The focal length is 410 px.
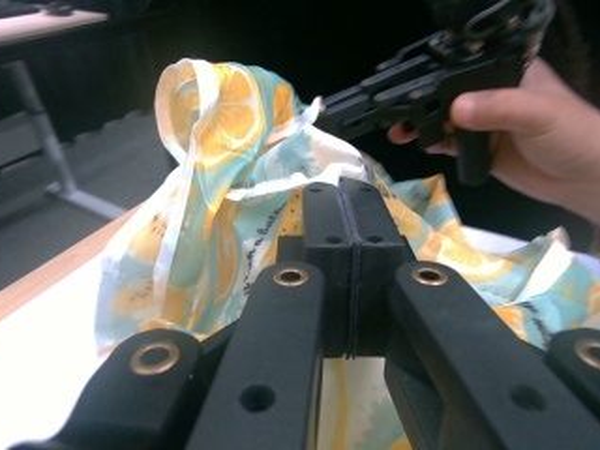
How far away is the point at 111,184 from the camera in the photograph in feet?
6.274

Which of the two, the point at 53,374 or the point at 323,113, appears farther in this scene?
the point at 53,374

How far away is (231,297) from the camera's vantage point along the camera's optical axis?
16.0cm

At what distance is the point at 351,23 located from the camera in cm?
115.8

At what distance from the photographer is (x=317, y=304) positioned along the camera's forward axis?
0.229 ft

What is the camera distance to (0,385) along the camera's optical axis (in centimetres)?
33.1

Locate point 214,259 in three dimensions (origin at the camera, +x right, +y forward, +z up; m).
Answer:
(-0.032, 0.153, -0.013)

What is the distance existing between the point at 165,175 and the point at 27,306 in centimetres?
165.7

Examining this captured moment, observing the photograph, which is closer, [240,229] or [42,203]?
[240,229]

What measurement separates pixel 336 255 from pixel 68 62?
8.138ft

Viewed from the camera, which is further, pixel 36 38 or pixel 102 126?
pixel 102 126

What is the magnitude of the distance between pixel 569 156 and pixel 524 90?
0.051 m

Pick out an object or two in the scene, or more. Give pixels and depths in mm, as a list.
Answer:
- cloth (287, 201): 150 mm

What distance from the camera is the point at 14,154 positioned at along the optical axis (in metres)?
1.611

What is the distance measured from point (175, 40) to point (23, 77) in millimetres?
616

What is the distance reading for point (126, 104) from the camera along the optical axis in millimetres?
2468

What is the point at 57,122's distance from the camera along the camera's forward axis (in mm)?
2150

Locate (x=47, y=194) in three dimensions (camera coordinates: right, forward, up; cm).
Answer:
(-114.2, 186.0, 14.0)
